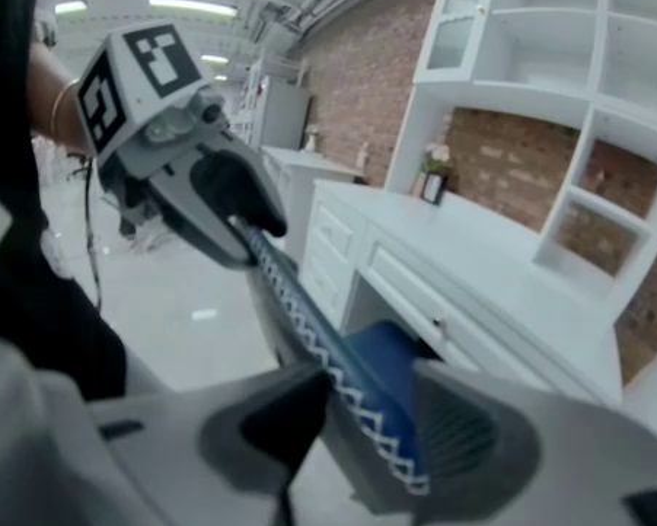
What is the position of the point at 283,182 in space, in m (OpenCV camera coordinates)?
(-0.354, -0.605, 1.615)

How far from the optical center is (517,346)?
24.4cm

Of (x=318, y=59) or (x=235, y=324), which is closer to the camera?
(x=235, y=324)

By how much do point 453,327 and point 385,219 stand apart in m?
0.333

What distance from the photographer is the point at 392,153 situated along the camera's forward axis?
1330mm

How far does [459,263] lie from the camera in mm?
391

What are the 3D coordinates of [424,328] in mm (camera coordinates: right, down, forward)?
(198, 140, 415)

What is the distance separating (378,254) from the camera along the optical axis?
541mm

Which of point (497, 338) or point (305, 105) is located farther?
point (305, 105)

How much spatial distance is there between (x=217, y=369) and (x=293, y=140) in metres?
2.618

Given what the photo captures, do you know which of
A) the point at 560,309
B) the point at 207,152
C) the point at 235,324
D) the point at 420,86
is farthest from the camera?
the point at 235,324

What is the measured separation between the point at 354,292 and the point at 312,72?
3.113m

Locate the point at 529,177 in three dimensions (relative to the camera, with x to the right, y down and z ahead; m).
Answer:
(0.804, -0.359, 0.619)

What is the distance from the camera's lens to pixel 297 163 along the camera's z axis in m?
1.383

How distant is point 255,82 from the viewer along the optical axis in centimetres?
241.6

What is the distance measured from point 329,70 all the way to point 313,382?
288.2 cm

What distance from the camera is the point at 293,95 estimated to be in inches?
89.15

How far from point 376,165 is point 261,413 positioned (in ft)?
5.417

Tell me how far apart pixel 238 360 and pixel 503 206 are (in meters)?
1.374

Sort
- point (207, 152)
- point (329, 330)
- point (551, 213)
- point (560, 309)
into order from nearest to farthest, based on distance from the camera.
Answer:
1. point (329, 330)
2. point (207, 152)
3. point (560, 309)
4. point (551, 213)

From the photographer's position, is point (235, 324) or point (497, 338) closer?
point (497, 338)

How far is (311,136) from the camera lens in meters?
2.205

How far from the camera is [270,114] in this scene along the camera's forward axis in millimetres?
2288
